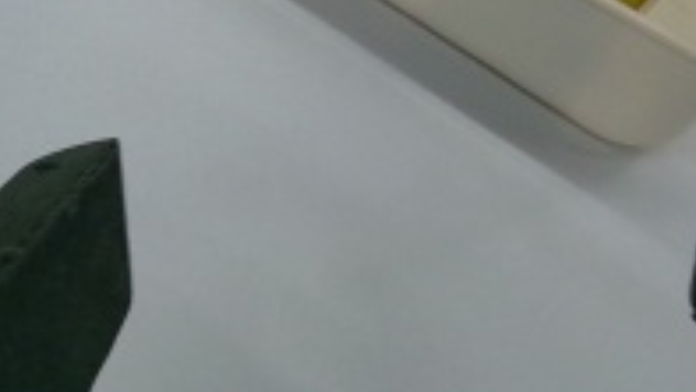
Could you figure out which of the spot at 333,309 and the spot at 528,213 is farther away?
spot at 528,213
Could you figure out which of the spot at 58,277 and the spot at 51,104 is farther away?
spot at 51,104
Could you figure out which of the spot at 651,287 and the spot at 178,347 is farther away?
spot at 651,287
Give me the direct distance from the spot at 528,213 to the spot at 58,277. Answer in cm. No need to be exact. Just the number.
15
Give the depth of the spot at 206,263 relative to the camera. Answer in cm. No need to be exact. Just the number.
18
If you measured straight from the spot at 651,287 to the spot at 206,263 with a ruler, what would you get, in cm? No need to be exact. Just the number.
11
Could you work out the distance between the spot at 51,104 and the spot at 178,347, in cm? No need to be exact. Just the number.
7
